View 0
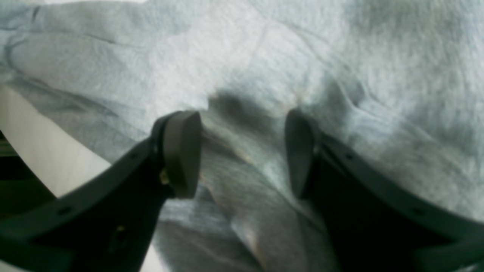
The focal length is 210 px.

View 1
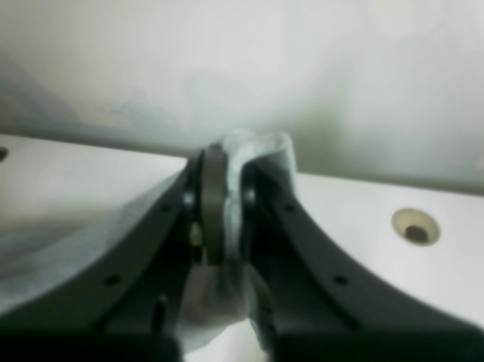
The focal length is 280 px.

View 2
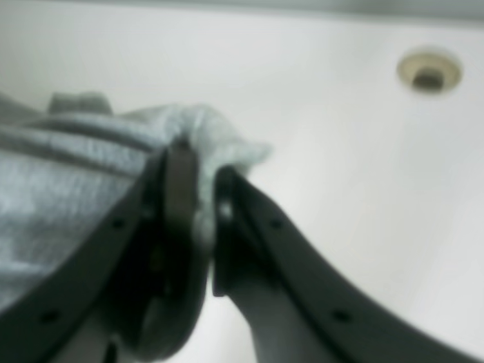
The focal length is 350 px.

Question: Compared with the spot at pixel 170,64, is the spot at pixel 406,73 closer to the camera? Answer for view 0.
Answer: Yes

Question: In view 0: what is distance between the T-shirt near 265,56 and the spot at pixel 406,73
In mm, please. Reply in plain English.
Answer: Close to 81 millimeters.

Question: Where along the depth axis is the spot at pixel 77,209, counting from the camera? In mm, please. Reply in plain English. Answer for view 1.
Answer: The depth is 537 millimeters.

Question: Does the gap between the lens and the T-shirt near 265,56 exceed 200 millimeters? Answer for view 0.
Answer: No

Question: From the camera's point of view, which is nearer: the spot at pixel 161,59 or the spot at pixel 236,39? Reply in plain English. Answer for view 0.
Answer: The spot at pixel 236,39, I think.

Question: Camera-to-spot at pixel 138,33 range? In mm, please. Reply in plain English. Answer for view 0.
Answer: Depth: 181 millimeters.

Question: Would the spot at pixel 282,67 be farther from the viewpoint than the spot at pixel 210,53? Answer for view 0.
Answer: No

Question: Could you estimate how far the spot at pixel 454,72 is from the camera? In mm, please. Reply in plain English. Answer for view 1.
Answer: Estimated at 421 millimeters.

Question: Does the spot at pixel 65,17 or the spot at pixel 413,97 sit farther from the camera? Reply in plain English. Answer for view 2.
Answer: The spot at pixel 65,17 is the farther one.

